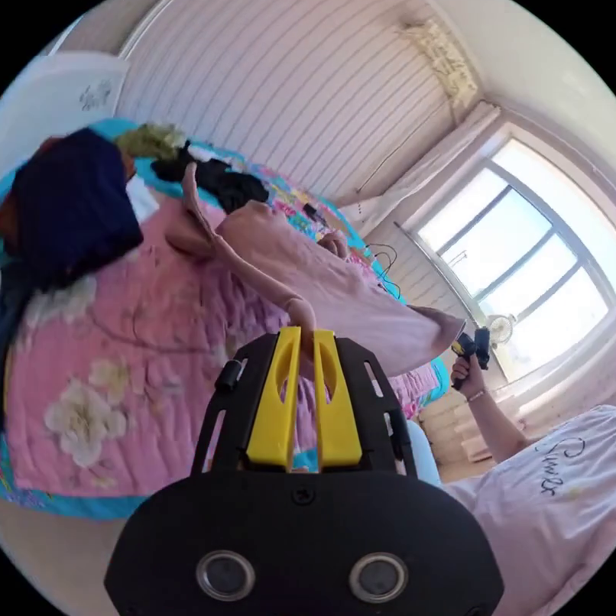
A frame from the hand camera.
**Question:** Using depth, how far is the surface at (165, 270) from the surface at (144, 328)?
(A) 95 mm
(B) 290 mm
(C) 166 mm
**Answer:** (C) 166 mm

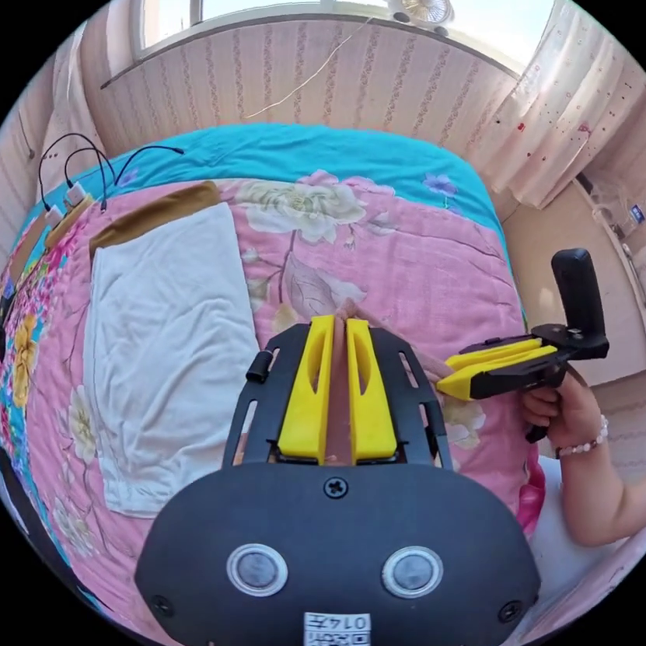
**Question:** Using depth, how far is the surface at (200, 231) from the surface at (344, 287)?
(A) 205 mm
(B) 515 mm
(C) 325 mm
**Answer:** (A) 205 mm

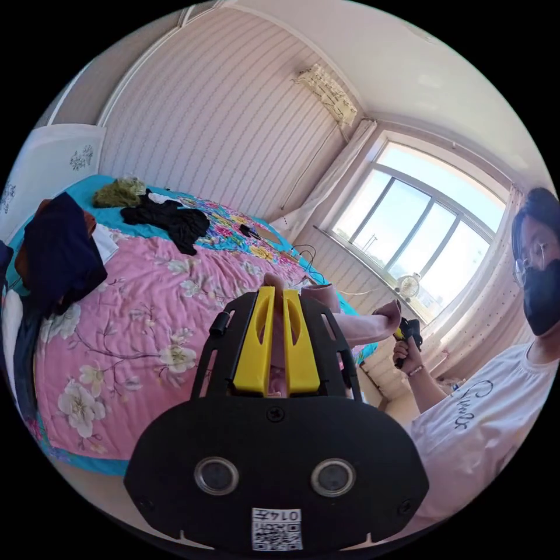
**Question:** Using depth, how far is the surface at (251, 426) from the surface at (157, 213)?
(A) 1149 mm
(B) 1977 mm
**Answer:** (A) 1149 mm

